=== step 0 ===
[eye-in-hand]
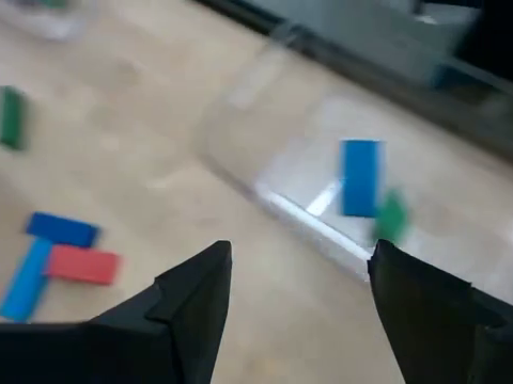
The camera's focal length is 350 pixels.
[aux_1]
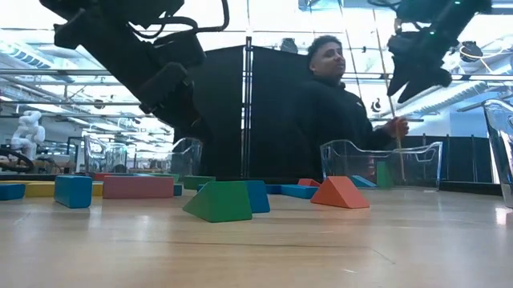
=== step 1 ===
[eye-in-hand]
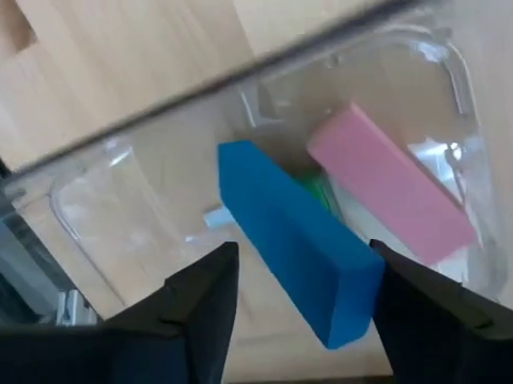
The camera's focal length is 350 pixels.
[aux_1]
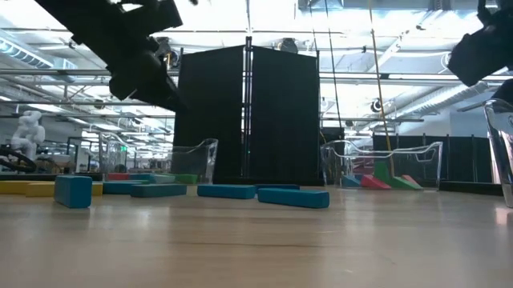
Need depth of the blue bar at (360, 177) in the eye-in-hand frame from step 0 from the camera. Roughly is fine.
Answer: 30 cm
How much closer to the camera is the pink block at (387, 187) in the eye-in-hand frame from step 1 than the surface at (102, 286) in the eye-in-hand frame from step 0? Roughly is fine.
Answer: 19 cm
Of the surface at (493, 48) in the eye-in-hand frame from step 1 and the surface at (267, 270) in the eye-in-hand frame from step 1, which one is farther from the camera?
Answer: the surface at (267, 270) in the eye-in-hand frame from step 1
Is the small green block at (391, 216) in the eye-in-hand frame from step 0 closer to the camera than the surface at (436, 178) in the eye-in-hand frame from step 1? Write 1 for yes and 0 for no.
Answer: 0
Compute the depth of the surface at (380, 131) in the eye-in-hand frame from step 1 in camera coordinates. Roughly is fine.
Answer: 13 cm
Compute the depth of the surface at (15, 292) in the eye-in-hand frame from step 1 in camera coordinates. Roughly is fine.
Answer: 27 cm
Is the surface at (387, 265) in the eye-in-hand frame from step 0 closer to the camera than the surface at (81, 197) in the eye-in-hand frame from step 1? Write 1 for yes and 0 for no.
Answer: 1
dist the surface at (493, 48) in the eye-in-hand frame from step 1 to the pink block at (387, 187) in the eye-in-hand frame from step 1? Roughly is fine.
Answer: 6 cm
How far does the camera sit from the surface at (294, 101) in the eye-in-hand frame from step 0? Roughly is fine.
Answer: 36 cm
